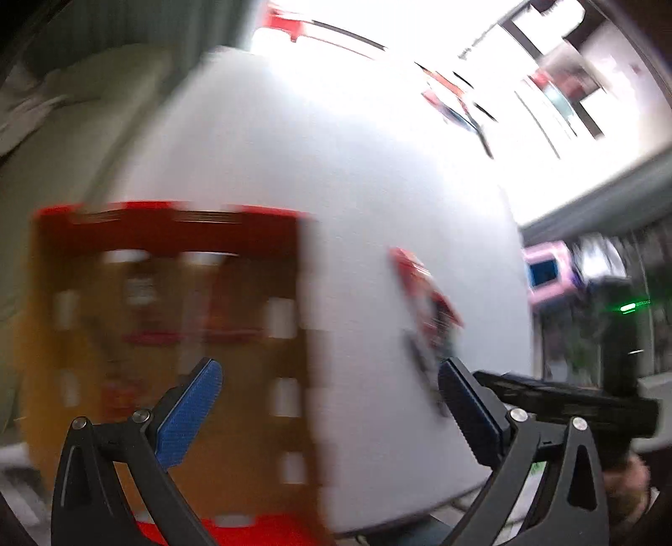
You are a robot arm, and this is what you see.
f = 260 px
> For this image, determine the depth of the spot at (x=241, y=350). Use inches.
approximately 9.2 inches
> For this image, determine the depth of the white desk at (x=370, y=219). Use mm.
approximately 337 millimeters
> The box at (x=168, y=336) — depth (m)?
approximately 0.206 meters
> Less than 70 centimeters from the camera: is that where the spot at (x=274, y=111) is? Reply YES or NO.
YES
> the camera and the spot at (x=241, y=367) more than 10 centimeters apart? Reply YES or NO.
YES
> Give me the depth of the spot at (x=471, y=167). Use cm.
approximately 49.9 centimeters
